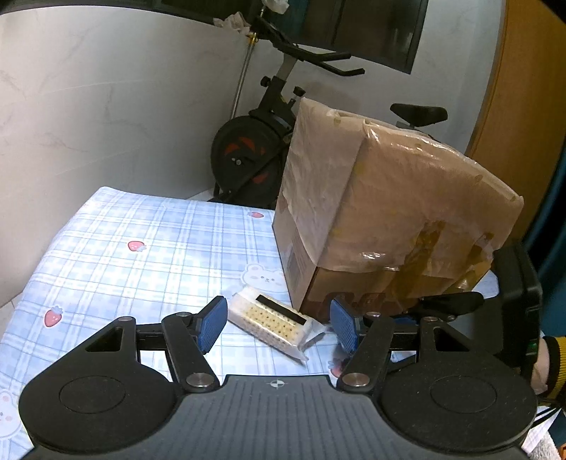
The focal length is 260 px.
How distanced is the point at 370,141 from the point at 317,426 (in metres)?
0.19

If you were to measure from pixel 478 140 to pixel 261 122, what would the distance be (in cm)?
91.2

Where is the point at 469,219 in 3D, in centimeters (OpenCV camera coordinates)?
(21.4, -2.1, 24.1)

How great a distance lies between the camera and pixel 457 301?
229mm

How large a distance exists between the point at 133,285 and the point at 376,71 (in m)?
1.36

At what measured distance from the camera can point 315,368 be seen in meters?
0.25

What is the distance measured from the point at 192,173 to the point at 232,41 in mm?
781

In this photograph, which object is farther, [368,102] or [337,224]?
[368,102]

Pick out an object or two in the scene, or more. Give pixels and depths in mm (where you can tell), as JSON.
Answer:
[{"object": "blue plaid cloth", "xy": [142, 255], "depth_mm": 331}, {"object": "clear-wrapped cracker pack", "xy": [272, 324]}, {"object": "taped cardboard box", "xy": [382, 219], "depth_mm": 226}, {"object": "exercise bike", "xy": [258, 149], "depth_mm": 1213}]

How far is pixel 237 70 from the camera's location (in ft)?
4.21

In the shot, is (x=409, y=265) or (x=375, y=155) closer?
(x=375, y=155)

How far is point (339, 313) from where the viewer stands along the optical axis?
12.3 centimetres

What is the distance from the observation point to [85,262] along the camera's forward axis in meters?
0.29

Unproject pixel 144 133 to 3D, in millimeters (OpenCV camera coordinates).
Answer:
(-562, -445, 963)

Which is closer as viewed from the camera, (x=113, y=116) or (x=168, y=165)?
(x=113, y=116)

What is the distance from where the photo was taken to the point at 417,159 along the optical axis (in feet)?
0.64

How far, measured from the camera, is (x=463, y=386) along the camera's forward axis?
0.05m

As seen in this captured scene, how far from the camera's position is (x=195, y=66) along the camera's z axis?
3.342ft
